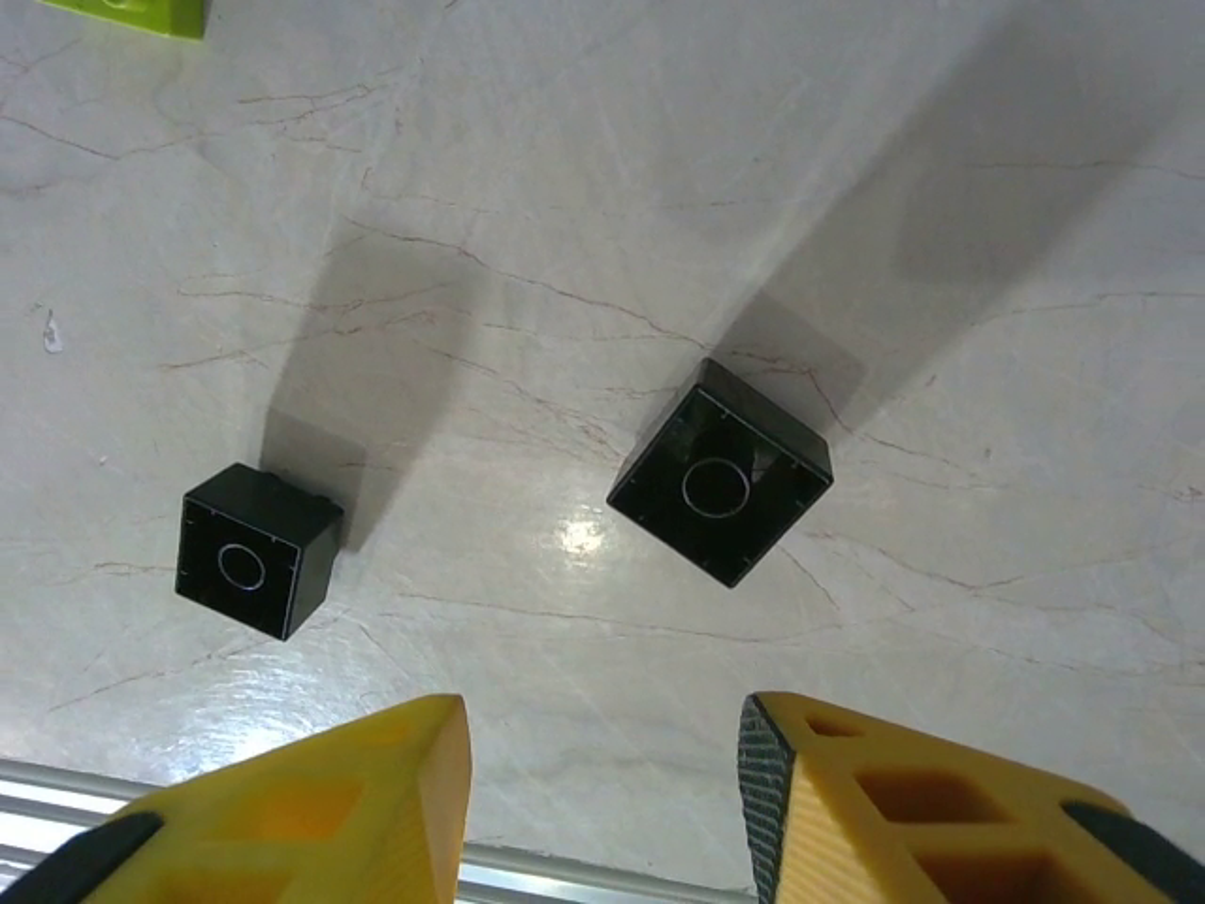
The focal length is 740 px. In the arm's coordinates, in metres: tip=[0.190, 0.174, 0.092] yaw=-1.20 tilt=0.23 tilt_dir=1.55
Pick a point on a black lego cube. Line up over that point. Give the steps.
Black lego cube: pixel (729, 469)
Going straight down, the gripper lands at: (666, 523)
Offset right in the image ≈ 0.012 m
Offset up in the image ≈ 0.012 m
Image right, in the arm's axes = (cos(yaw), sin(yaw)) = (cos(-1.20), sin(-1.20)) = (0.362, -0.932)
Image up, in the arm's axes = (-sin(yaw), cos(yaw)) = (0.932, 0.362)
Move = offset right × image right + offset up × image up = 0.012 × (0.362, -0.932) + 0.012 × (0.932, 0.362) = (0.016, -0.007) m
Target = tip + move = (0.190, 0.174) + (0.016, -0.007) = (0.206, 0.167) m
Distance to move = √(0.016² + (-0.007)²) = 0.017 m
Already lined up (within 0.02 m)? 0.017 < 0.02, so yes
